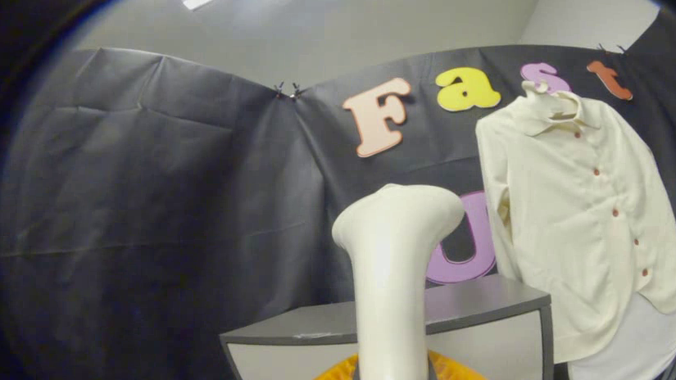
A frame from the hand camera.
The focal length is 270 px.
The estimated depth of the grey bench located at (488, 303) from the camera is 27.0 cm.
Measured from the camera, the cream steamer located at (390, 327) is 10.6 cm away.
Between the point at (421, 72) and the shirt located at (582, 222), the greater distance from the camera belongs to the point at (421, 72).
